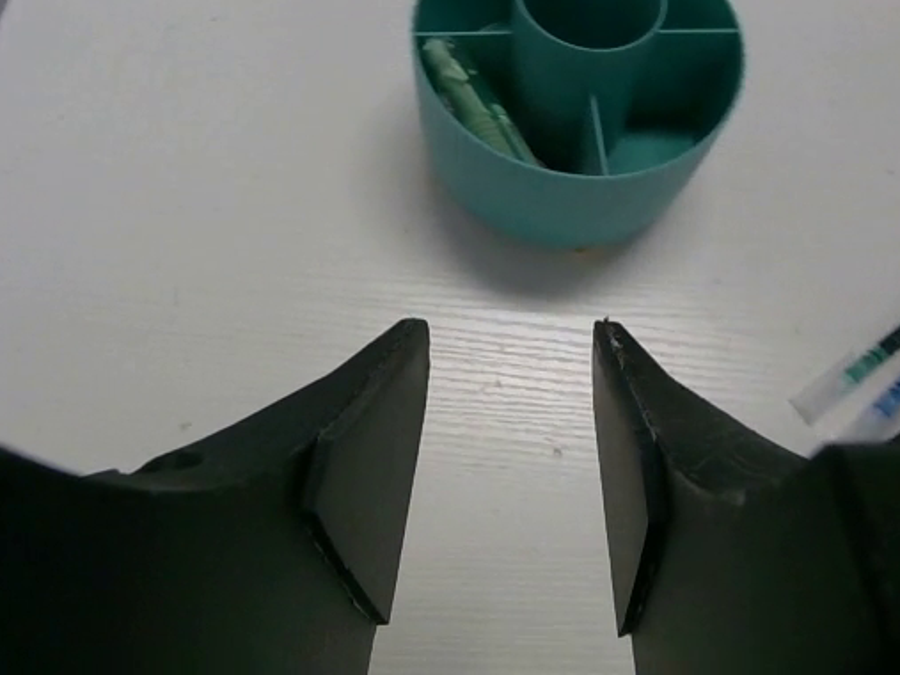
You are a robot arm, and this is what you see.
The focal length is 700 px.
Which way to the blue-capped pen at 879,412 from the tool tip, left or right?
Right.

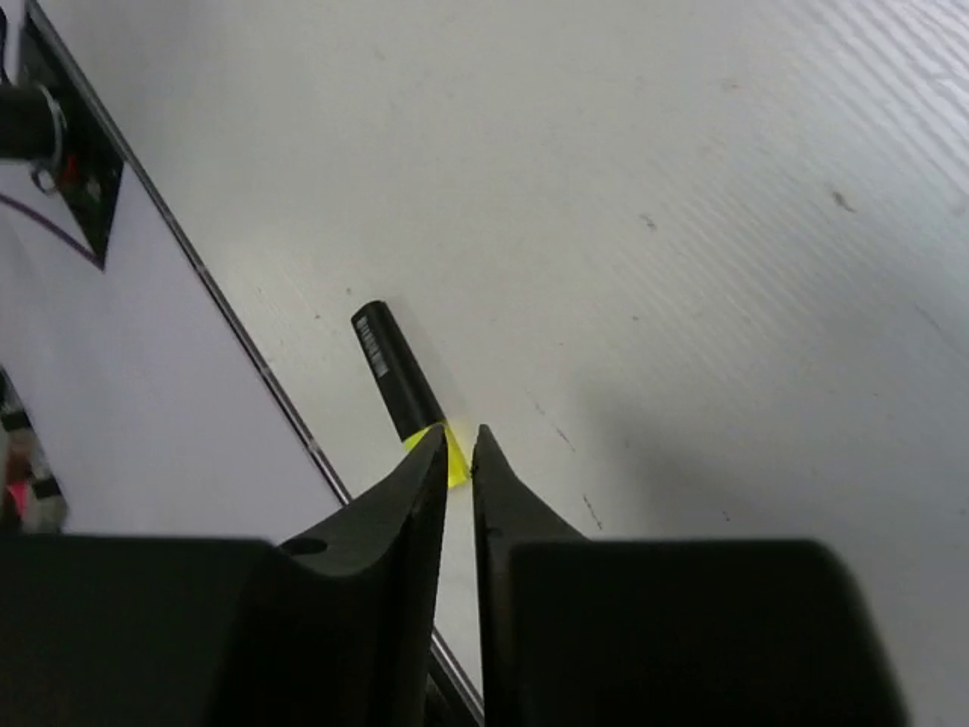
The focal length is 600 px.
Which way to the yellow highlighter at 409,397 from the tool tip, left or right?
Left.

